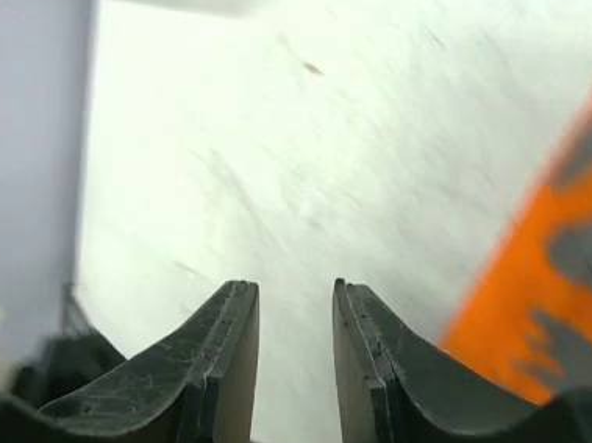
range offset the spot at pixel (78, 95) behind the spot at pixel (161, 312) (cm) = 17.1
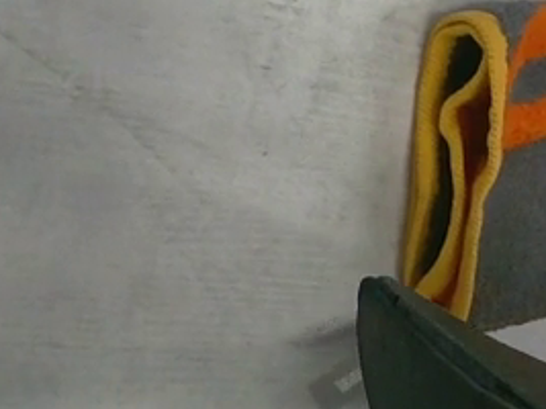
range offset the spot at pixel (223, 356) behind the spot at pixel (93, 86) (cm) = 5.4
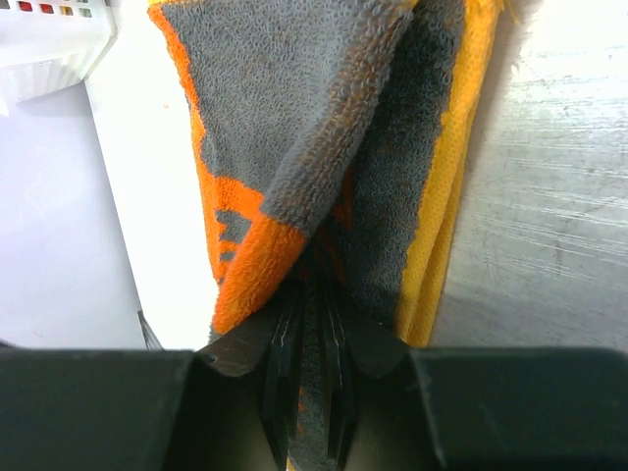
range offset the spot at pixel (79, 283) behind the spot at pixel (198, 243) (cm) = 36.8
